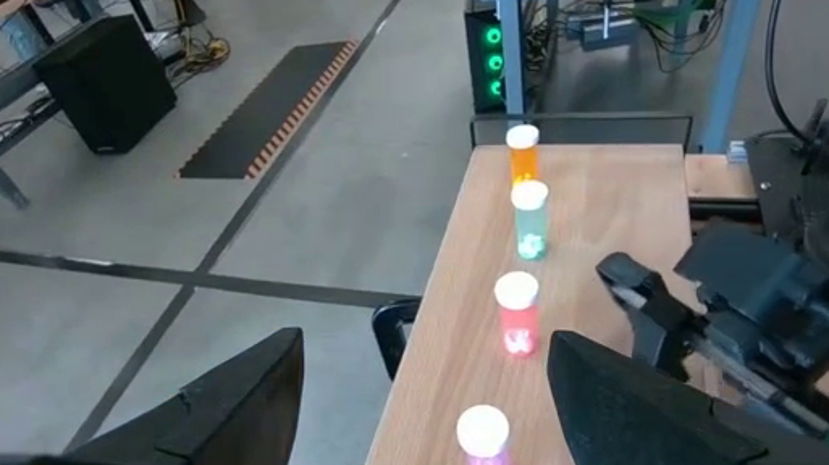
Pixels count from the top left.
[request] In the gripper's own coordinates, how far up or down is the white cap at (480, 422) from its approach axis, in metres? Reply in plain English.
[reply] The up/down move of the end effector in its own frame that lines it up with the white cap at (480, 422) is 0.115 m down.
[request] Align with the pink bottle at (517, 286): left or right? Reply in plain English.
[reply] The pink bottle at (517, 286) lies to the gripper's right.
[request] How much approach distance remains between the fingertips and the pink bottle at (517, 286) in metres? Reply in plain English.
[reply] The axial distance from the jaws to the pink bottle at (517, 286) is 0.212 m.
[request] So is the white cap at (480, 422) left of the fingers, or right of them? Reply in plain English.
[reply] For alignment with the white cap at (480, 422), the direction of travel is right.
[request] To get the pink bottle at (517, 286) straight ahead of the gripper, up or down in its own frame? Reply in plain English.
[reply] To aim directly at the pink bottle at (517, 286), the end effector must shift, in its own frame, down.
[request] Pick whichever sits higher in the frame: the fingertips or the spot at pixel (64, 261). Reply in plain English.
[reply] In the frame, the spot at pixel (64, 261) appears higher than the fingertips.
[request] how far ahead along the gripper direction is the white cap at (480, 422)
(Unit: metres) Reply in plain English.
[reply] In the pointing direction, the distance still to close between the jaws and the white cap at (480, 422) is 0.132 m.
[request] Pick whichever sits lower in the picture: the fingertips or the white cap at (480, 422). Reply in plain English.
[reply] In the picture, the white cap at (480, 422) appears lower than the fingertips.
